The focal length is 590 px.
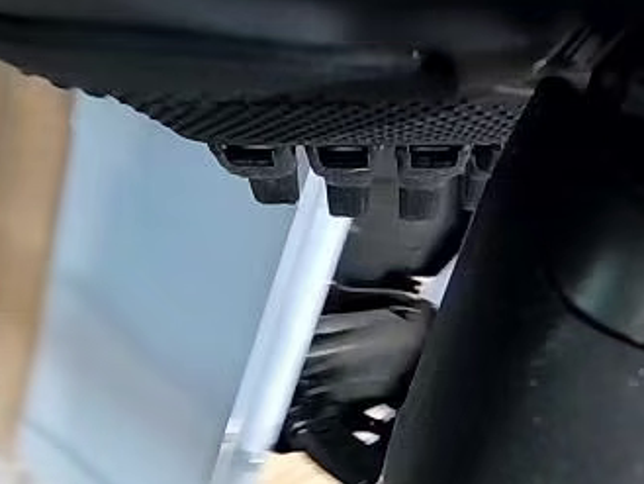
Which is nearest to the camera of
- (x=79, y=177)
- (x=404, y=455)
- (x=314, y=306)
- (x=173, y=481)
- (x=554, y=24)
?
(x=554, y=24)

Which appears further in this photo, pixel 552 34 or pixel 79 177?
pixel 79 177

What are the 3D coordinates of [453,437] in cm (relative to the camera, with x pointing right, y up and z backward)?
(1.5, -2.2, -6.5)

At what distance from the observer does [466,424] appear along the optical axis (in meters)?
0.063

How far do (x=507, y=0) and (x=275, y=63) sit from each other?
0.069ft

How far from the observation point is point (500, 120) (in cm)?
9.7

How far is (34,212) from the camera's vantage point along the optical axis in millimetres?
612

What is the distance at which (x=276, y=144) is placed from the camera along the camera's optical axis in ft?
0.357

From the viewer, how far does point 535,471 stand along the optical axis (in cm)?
6.0

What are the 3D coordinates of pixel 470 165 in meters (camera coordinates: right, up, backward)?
(0.036, 0.018, -0.139)

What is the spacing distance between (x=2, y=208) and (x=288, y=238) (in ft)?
1.333

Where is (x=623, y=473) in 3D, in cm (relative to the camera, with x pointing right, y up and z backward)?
(3.1, -2.4, -5.7)

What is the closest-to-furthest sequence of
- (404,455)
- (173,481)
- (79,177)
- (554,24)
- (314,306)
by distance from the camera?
1. (554,24)
2. (404,455)
3. (314,306)
4. (173,481)
5. (79,177)

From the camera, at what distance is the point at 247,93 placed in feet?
0.200

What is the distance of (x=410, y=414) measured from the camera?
2.99 inches

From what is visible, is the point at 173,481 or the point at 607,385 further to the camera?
the point at 173,481

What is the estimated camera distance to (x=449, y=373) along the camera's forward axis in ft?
0.215

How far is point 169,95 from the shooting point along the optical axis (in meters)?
0.066

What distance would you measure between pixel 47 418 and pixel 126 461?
13.5cm

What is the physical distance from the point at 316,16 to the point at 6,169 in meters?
0.666

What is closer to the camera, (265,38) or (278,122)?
(265,38)

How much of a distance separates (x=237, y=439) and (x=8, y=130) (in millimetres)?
416

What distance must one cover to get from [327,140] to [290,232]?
0.859 feet
